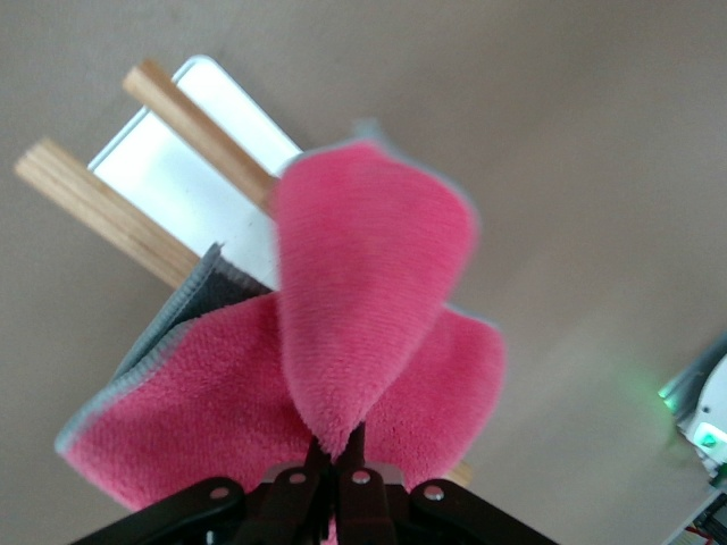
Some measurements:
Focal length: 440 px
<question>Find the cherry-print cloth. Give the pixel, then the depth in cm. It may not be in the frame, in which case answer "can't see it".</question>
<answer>can't see it</answer>
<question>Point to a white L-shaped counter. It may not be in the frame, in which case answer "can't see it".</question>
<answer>can't see it</answer>
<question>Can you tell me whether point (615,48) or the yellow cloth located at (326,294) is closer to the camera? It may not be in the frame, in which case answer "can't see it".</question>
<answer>can't see it</answer>
